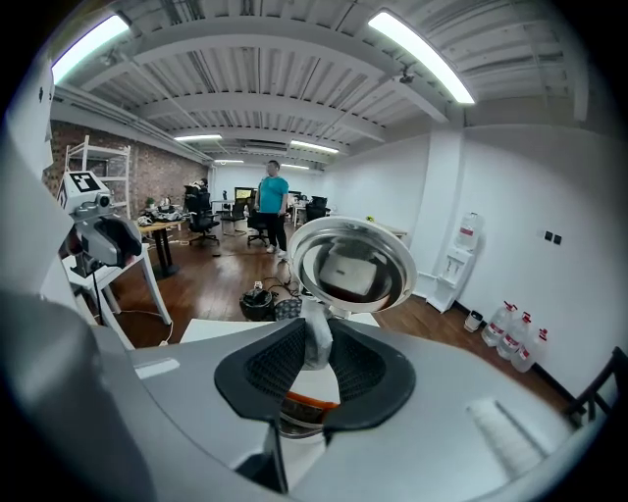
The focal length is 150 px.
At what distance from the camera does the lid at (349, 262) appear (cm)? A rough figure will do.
Around 13 centimeters

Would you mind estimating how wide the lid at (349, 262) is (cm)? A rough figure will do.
Around 12 centimeters

